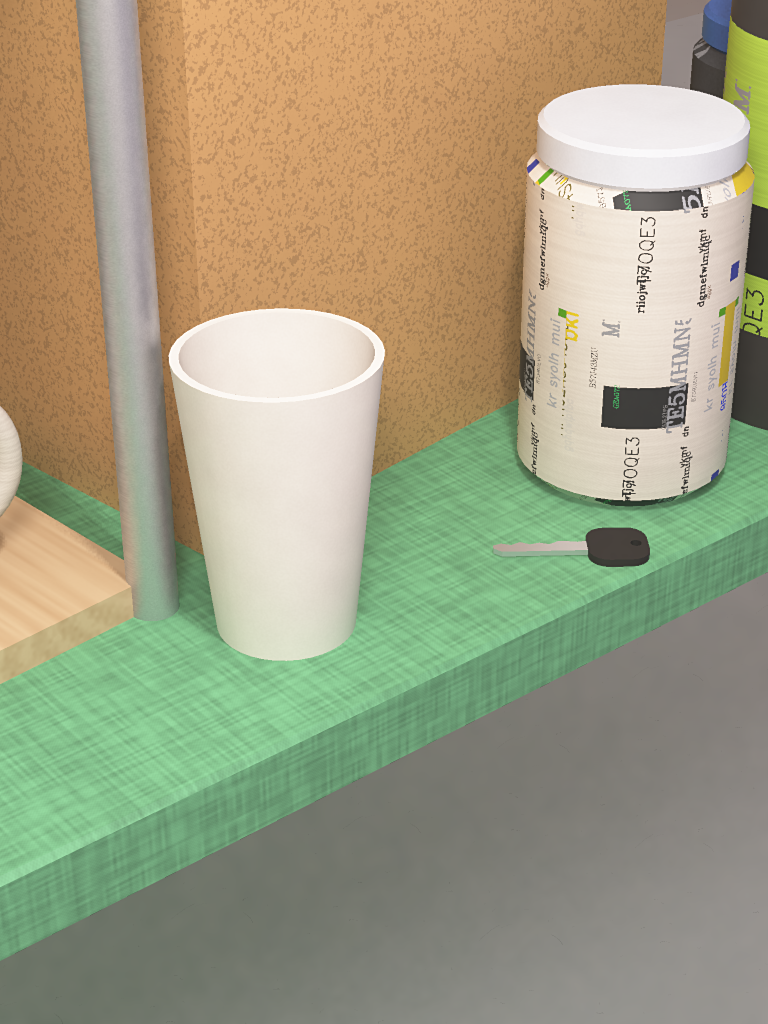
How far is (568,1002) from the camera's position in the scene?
1343mm

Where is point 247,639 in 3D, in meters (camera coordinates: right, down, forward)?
(-0.045, 0.042, 0.622)

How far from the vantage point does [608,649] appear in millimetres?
675

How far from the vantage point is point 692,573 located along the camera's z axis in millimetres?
690

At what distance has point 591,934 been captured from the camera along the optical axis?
1402 mm

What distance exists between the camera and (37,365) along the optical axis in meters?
0.71

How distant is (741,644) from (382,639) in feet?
3.75

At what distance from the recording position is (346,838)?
1.50 meters

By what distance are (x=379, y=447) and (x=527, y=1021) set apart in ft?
2.36

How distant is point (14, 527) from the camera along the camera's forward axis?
2.211 feet

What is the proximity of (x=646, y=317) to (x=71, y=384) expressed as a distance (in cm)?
21.1

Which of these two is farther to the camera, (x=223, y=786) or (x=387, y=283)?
(x=387, y=283)

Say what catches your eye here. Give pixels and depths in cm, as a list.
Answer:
- key (594, 546): 67.9 cm
- jar (632, 291): 65.9 cm

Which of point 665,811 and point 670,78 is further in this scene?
point 670,78

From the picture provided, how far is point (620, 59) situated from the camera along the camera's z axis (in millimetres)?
758

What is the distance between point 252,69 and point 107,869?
25.5 centimetres

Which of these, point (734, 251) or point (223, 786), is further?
point (734, 251)

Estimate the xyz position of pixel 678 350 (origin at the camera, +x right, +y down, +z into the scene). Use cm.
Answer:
(10.4, -5.7, 67.2)
